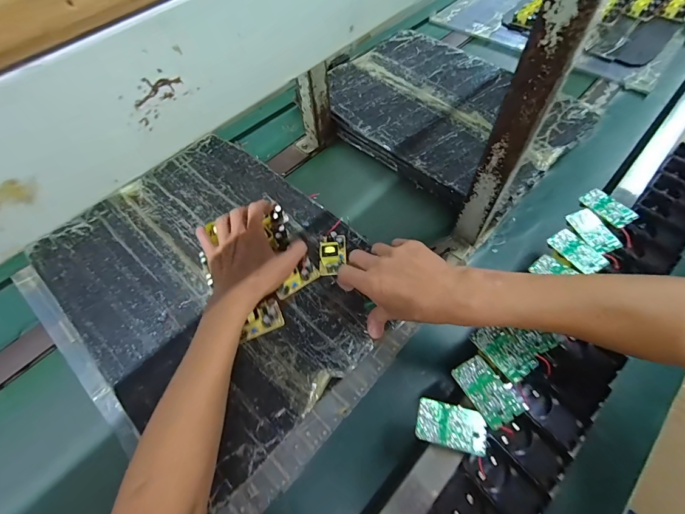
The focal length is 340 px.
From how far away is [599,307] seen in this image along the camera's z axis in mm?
293

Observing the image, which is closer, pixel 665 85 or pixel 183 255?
pixel 183 255

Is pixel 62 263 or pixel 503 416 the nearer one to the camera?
pixel 503 416

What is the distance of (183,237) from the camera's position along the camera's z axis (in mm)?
523

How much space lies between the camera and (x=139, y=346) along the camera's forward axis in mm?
438

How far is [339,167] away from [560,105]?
1.409 feet

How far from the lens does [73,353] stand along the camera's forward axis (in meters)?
0.47

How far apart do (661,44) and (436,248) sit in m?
0.86

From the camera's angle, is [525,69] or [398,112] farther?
[398,112]

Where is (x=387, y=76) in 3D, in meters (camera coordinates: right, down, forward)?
(0.092, -0.371, 0.708)

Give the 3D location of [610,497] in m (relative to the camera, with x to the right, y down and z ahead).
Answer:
(0.303, 0.272, 0.388)

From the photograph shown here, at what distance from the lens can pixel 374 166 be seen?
0.64 metres

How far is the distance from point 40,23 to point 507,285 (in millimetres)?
350

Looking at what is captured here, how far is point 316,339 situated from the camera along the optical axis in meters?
0.43

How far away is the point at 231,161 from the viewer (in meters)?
0.60

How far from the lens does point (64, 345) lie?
0.48 m

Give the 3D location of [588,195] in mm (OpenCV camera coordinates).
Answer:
(339, -85, 472)

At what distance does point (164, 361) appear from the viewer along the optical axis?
1.413 ft

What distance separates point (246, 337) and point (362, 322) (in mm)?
147

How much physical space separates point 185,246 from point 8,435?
35.2 cm

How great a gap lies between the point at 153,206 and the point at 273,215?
0.21m

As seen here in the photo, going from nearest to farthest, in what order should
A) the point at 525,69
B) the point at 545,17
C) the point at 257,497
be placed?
the point at 545,17
the point at 525,69
the point at 257,497

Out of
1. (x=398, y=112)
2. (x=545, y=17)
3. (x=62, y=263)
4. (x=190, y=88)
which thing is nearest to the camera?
(x=190, y=88)
